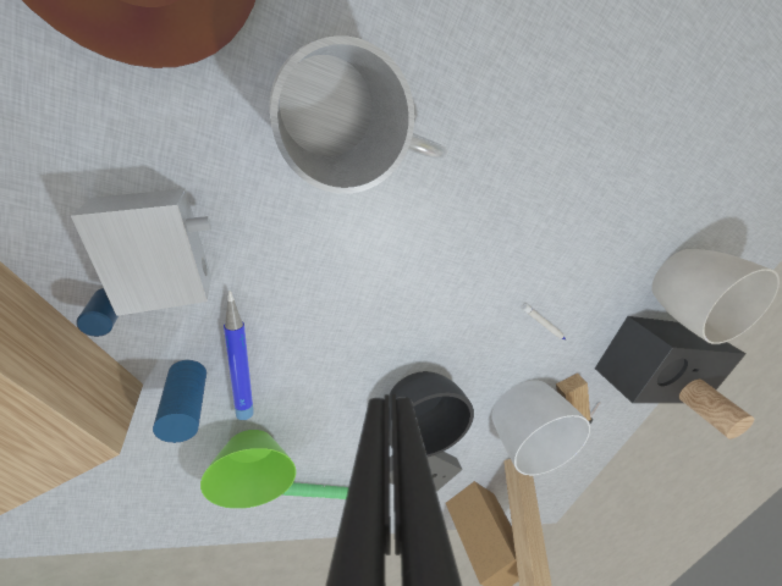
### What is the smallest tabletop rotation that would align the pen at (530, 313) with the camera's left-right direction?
41 degrees.

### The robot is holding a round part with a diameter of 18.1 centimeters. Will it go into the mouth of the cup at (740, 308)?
No.

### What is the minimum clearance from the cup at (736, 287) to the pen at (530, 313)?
12.2 centimeters.

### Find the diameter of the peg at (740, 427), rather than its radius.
3.7 centimeters.

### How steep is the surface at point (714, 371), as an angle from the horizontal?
0 degrees.

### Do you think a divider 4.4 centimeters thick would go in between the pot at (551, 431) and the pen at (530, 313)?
Yes.

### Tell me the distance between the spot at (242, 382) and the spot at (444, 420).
24.3 centimeters.

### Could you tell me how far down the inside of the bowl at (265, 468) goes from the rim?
4.1 centimeters.

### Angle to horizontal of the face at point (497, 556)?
90 degrees.

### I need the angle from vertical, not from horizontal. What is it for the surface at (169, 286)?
90 degrees.

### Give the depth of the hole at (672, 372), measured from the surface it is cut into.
0.5 centimeters.

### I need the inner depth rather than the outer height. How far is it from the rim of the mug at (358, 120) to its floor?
7.3 centimeters.

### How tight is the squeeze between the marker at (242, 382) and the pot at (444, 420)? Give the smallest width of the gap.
13.9 centimeters.

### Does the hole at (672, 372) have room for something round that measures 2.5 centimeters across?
Yes.

